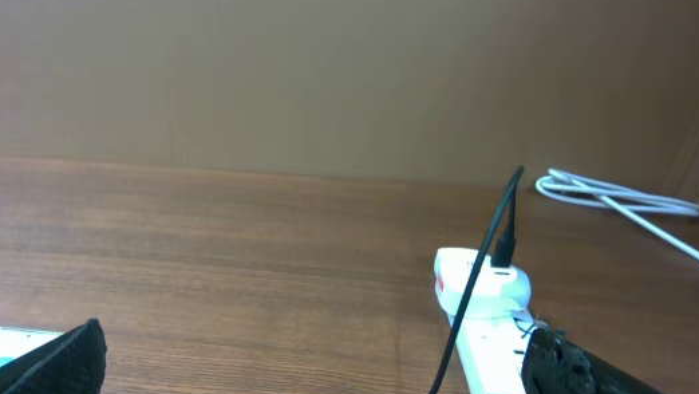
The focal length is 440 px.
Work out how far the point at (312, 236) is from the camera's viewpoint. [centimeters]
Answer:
48.8 cm
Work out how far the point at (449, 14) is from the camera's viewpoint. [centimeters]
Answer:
55.3 cm
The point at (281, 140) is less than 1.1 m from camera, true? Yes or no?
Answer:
Yes
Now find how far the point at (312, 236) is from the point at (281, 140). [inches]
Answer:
7.4 in
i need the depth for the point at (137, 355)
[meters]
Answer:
0.313 m
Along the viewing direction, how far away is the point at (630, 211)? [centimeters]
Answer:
59.8 cm
